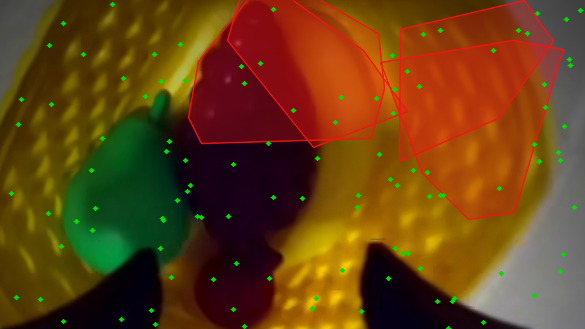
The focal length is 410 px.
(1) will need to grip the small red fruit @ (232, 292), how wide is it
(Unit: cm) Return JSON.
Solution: {"answer_cm": 4.2}
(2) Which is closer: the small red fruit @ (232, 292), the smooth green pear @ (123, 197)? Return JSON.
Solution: {"answer": "smooth green pear"}
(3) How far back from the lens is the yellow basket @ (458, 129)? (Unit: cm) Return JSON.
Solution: {"answer_cm": 17.8}
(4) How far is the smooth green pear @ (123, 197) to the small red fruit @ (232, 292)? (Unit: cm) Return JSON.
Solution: {"answer_cm": 7.6}
